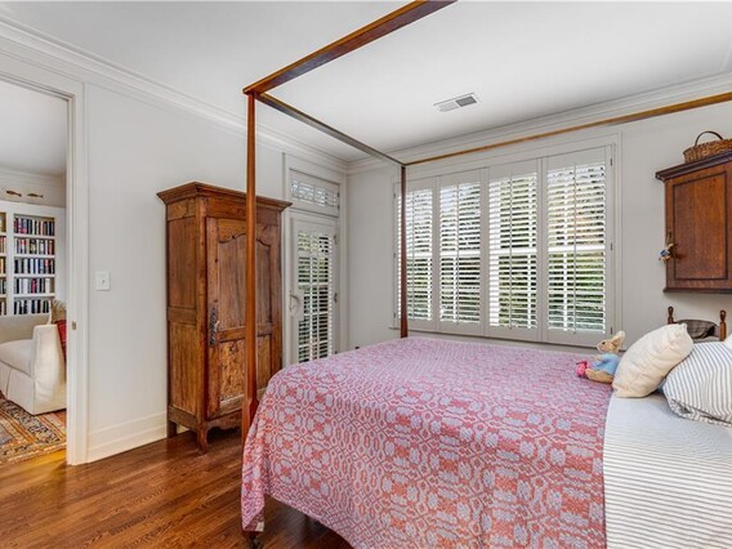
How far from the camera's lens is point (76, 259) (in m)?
2.51

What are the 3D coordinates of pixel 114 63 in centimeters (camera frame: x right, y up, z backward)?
(-168, 140, -257)

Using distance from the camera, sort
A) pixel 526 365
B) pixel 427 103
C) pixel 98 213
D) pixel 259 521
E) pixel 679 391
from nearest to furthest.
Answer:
pixel 679 391
pixel 259 521
pixel 526 365
pixel 98 213
pixel 427 103

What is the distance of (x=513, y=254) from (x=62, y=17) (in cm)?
352

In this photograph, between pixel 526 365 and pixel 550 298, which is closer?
pixel 526 365

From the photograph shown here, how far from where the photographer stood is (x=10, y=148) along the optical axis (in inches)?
174

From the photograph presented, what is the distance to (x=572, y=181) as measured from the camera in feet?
10.7

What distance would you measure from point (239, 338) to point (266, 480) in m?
1.38

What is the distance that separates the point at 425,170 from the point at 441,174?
187 millimetres

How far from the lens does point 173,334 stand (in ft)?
9.74

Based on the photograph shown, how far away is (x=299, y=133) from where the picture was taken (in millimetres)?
3843

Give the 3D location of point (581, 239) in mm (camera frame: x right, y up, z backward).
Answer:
(1752, 288, -3198)

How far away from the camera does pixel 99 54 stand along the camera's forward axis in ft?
8.11

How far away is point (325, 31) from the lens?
7.41ft

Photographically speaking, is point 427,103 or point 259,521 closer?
point 259,521

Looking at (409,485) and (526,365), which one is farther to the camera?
(526,365)

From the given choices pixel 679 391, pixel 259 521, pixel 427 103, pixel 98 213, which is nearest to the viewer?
pixel 679 391

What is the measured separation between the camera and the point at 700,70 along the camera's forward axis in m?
2.70

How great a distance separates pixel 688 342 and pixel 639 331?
1857 mm

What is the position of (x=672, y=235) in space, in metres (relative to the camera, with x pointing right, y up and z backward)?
(2.13, 0.27, -2.76)

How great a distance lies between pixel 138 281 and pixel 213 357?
798 millimetres

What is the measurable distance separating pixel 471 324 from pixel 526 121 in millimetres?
1892

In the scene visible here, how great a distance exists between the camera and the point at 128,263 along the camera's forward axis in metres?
2.79
